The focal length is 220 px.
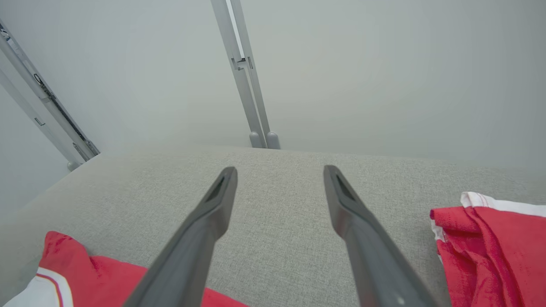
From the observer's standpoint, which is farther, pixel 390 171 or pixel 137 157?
pixel 137 157

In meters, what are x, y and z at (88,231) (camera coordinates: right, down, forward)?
(-0.330, 0.140, 0.378)

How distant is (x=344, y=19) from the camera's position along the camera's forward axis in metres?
0.520

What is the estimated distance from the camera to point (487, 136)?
21.89 inches

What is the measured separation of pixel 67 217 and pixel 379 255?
1.910 feet

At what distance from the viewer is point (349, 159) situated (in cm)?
42.4

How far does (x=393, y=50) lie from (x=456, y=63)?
0.142 m

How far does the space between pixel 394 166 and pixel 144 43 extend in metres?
0.857

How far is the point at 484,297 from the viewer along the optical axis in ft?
0.549

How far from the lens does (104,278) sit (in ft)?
0.916

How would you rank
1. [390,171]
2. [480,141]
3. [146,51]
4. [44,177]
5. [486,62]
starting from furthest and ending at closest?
[44,177] → [146,51] → [480,141] → [486,62] → [390,171]

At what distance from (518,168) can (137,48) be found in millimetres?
1061

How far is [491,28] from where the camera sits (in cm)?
43.3

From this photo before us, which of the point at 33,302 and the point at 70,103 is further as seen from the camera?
the point at 70,103

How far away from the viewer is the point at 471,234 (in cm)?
21.4

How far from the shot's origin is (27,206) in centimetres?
50.5

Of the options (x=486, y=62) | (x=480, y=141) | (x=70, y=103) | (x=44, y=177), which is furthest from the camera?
(x=70, y=103)

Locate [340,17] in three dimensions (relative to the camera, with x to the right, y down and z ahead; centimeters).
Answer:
(16.2, -32.7, 51.9)

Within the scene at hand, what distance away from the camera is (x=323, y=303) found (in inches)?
8.84

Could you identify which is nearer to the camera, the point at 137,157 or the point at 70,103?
the point at 137,157

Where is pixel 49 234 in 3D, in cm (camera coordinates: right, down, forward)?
(-34.6, 12.6, 32.0)

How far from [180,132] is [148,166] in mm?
472

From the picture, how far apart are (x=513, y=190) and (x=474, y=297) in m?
0.232
